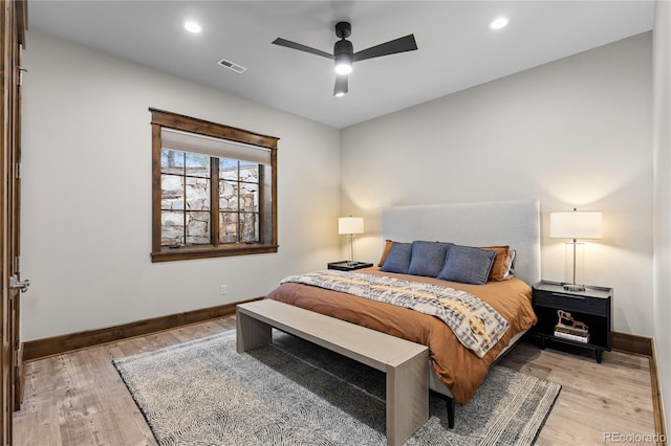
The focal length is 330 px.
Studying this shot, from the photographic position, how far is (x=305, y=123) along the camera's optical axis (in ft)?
16.6

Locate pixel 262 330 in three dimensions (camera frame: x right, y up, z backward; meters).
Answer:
(-0.69, -1.01, -3.06)

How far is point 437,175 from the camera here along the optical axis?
4.30m

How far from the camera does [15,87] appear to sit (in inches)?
59.3

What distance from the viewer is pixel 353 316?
2.39m

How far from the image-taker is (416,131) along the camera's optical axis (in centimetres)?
452

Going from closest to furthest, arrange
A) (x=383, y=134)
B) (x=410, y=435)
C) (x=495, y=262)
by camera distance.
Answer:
1. (x=410, y=435)
2. (x=495, y=262)
3. (x=383, y=134)

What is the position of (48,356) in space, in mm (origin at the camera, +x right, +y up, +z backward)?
(-2500, -1165, -2836)

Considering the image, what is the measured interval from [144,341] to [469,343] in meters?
3.01

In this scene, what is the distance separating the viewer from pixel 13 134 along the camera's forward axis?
1.56 meters

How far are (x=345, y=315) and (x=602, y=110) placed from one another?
121 inches

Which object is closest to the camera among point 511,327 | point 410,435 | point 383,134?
point 410,435

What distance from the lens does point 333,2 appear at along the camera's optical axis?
2471 millimetres

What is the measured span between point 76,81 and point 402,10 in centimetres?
297

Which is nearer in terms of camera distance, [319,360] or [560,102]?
[319,360]

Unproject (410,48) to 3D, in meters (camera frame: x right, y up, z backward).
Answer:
(0.58, 1.34, -2.50)

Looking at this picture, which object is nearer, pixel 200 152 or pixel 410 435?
pixel 410 435

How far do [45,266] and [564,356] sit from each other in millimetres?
4608

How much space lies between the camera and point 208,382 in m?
2.40

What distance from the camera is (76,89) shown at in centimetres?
300

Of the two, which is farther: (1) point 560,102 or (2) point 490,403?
(1) point 560,102

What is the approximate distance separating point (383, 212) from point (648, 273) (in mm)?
2883

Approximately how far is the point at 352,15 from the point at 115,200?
2798 mm
